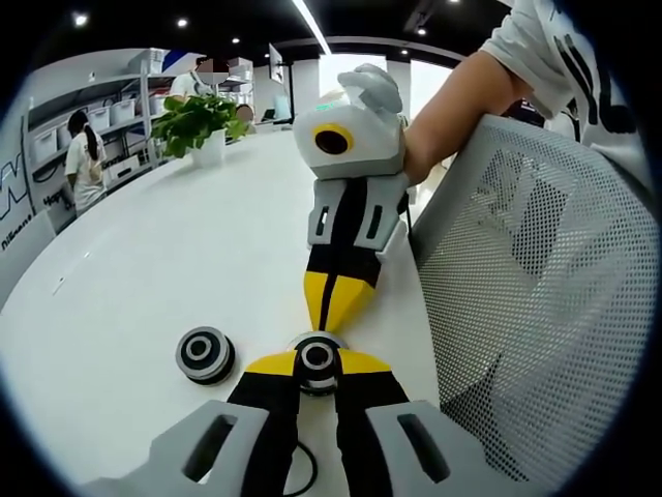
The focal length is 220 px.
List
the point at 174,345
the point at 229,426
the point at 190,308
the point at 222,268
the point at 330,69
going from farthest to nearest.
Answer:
the point at 330,69
the point at 222,268
the point at 190,308
the point at 174,345
the point at 229,426

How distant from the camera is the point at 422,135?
20.6 centimetres

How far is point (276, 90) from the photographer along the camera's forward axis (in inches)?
158.25

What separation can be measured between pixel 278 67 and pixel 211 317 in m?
2.23

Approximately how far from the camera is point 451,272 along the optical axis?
0.20 m

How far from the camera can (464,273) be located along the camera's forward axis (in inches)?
7.05

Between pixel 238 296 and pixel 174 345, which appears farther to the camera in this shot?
pixel 238 296

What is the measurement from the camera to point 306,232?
0.892 ft

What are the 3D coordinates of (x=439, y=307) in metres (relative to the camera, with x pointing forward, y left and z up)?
(0.193, -0.111, -0.054)

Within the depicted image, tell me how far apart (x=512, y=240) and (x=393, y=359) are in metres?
0.14

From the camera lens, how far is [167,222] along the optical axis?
0.32 meters

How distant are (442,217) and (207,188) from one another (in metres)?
0.48

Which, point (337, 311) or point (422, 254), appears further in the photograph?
point (422, 254)

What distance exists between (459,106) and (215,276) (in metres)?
0.33

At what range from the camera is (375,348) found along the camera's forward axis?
0.14 meters

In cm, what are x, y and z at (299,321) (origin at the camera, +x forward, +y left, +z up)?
(16.5, 2.2, -5.4)

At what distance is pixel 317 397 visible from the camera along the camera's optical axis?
0.381 feet

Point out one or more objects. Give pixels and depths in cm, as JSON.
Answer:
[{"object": "gripped wheel", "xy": [316, 359], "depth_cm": 12.2}]
